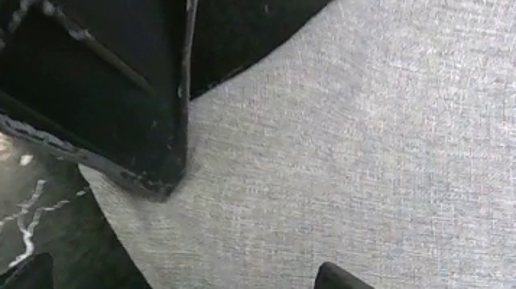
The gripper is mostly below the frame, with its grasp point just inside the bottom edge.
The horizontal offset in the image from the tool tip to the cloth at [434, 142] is 93 millimetres to the right.
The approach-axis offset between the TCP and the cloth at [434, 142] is 66 millimetres.
